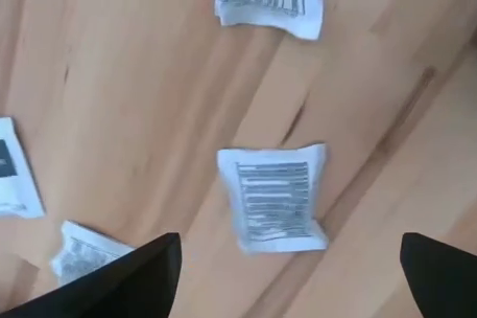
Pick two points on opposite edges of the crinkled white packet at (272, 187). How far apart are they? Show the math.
Physical span ≈ 5.3 cm
Edge pixels: (271, 150), (276, 251)
Span in the image = √((276 - 271)² + (251 - 150)²) = 101 px
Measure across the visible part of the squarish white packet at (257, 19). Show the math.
Physical span ≈ 4.2 cm
Edge pixels: (220, 19), (322, 19)
Span in the image = 322 - 220 = 102 px
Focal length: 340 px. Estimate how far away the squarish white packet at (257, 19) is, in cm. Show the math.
Distance = focal length · physical span / span in the image = 340 · 4.2 / 102 = 14.0 cm
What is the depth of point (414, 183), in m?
0.158
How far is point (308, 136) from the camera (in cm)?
15.7
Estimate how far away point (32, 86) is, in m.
0.165
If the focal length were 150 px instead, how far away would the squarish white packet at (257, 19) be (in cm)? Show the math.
Distance = focal length · physical span / span in the image = 150 · 4.2 / 102 = 6.2 cm
